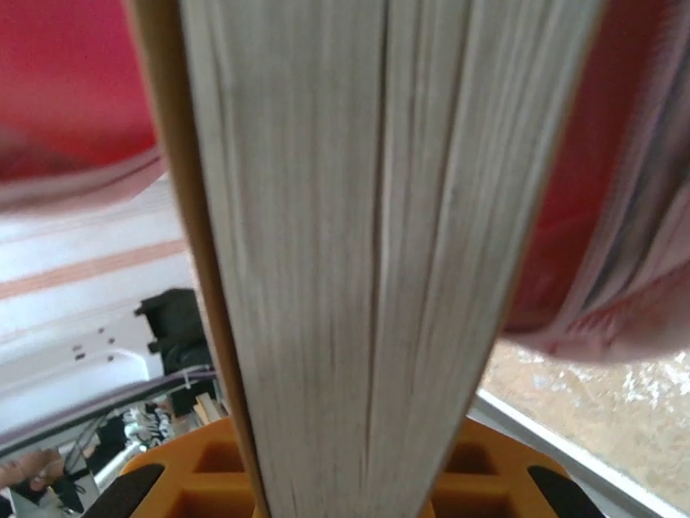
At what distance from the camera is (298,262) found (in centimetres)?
5.0

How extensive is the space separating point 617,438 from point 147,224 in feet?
2.321

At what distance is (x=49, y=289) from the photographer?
0.658 metres

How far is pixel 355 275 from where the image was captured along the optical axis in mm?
51

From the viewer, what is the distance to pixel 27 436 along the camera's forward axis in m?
0.390

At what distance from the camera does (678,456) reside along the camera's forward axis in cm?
18.7

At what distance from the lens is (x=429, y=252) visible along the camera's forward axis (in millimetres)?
50

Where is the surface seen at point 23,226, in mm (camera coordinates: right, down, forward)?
(-466, -47, 622)

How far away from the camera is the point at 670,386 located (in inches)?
7.11

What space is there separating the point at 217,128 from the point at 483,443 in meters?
0.061

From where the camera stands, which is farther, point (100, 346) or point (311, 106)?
point (100, 346)

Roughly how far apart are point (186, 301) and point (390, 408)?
46.5 centimetres

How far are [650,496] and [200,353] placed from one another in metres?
0.385

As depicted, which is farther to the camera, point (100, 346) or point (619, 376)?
point (100, 346)

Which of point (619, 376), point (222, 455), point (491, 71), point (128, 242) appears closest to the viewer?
point (491, 71)

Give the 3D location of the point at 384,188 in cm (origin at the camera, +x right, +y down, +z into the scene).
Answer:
(0.4, -0.8, 4.8)

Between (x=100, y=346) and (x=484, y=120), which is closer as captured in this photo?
(x=484, y=120)

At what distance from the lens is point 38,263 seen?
0.641 metres

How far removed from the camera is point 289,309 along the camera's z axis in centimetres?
5.2

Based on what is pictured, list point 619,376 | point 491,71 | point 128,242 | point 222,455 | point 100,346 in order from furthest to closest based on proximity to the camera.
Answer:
point 128,242 → point 100,346 → point 619,376 → point 222,455 → point 491,71

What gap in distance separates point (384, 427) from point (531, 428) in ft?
0.781

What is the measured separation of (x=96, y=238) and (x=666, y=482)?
0.740m

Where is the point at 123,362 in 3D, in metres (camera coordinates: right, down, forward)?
(-0.216, 0.101, 0.420)
